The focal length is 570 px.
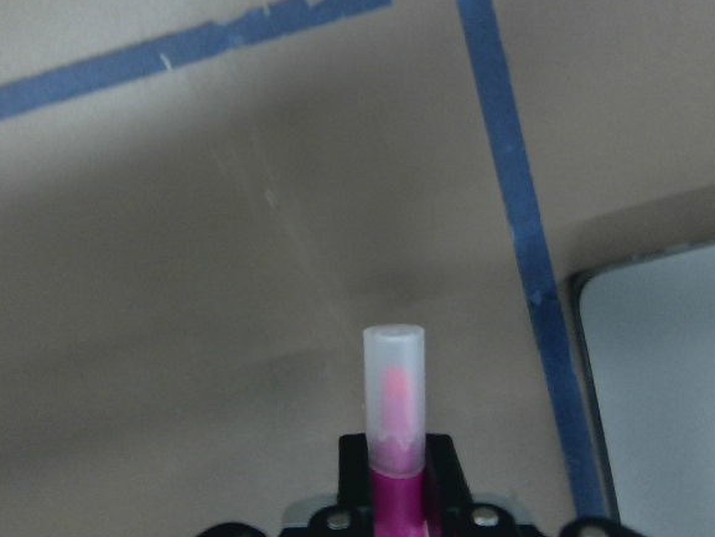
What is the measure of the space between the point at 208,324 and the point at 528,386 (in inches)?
4.19

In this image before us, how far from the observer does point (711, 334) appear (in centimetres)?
17.7

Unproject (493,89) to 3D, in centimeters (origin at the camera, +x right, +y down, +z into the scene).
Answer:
(4.0, -5.3, 17.0)

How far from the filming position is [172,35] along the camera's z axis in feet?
0.550

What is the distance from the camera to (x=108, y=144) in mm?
175

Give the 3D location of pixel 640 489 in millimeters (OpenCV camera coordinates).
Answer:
(92, 72, 189)

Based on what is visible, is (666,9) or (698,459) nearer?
(666,9)

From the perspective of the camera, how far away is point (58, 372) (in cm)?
19.1

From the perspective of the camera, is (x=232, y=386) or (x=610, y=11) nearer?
(x=610, y=11)

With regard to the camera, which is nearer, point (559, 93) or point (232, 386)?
point (559, 93)

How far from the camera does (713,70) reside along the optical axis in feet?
0.550

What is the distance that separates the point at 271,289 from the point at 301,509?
7.8 cm

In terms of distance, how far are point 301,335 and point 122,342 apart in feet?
0.195

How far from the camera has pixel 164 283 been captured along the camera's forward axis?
0.604ft

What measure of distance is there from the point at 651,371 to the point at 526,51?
0.344ft

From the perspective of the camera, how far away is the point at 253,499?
0.200 m

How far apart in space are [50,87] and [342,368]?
0.411 ft

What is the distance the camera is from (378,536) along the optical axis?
0.356 feet

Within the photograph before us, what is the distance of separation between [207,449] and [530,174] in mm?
140

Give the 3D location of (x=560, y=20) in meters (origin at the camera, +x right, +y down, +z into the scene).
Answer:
(0.058, -0.071, 0.165)

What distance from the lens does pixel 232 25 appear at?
167 mm
